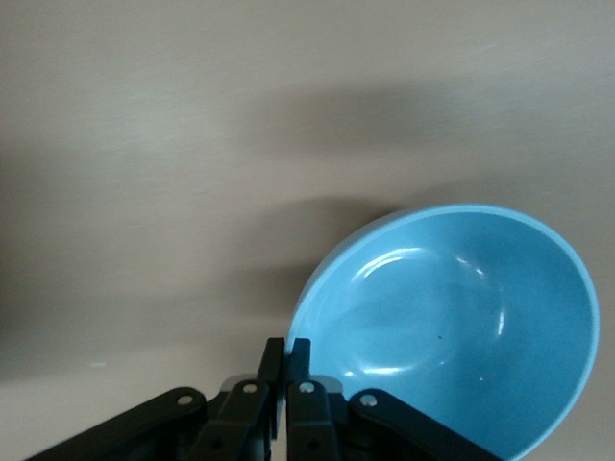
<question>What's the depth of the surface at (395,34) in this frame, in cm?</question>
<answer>Around 18 centimetres.</answer>
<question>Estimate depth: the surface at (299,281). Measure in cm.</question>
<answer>Maybe 22 centimetres.</answer>
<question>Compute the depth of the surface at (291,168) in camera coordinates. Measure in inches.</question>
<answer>8 inches from the camera.</answer>
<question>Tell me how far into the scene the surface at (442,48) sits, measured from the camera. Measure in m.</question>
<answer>Approximately 0.18 metres.</answer>
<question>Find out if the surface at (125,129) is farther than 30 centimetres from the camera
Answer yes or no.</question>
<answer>no</answer>
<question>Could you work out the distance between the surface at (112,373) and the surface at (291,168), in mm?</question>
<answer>Somewhere around 166 millimetres.</answer>
